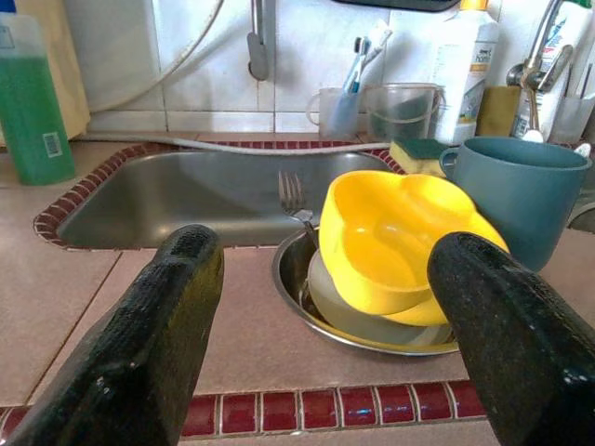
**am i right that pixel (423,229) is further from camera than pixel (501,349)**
Yes.

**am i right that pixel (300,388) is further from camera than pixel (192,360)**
Yes.

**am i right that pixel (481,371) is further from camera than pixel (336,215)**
No.

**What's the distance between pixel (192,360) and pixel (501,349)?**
6 cm.

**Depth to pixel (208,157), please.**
61 cm.

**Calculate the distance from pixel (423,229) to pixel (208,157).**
43 cm.

